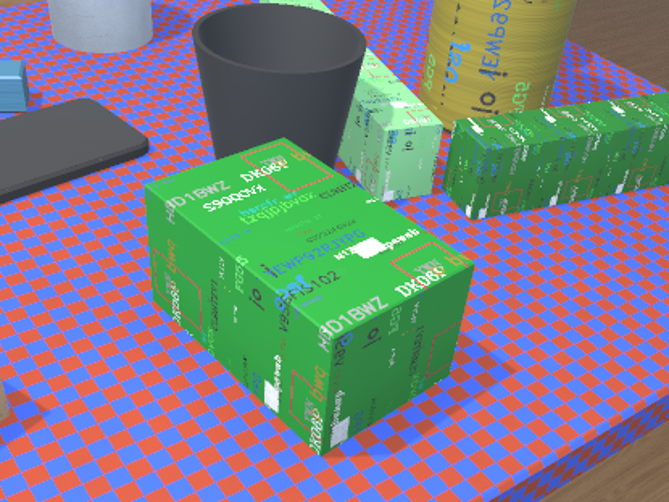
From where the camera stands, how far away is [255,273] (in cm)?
32.2

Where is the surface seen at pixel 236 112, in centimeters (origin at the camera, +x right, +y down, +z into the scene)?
(-4.9, -6.9, 43.3)

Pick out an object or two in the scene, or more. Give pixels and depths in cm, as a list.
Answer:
- cup [274,96]: 42.0 cm
- jar [502,4]: 50.5 cm
- cube [4,86]: 53.0 cm

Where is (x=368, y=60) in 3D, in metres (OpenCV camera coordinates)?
(0.022, -0.118, 0.535)

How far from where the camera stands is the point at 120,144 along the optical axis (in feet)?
1.657

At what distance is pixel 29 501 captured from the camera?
30.7 cm

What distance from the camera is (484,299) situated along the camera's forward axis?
0.427 meters

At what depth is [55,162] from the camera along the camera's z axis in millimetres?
483

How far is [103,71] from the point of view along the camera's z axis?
60.0 centimetres

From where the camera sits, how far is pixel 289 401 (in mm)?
337

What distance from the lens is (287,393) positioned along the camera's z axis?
335mm
